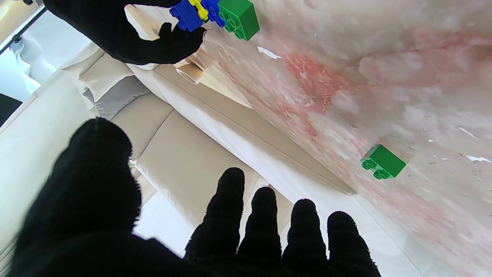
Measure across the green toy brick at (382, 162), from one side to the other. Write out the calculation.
Real size ≈ 3.2 cm
Opposite edges: (373, 174), (391, 152)
Apparent size = √((391 - 373)² + (174 - 152)²) = 28 px
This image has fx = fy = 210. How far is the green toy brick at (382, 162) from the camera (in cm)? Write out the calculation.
Distance = focal length · real size / apparent size = 210 · 3.2 / 28 = 24.0 cm
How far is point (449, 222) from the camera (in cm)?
24.7
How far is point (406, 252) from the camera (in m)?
0.421
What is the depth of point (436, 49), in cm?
10.4
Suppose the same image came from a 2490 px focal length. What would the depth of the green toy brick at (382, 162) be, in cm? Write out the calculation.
Distance = focal length · real size / apparent size = 2490 · 3.2 / 28 = 284.6 cm
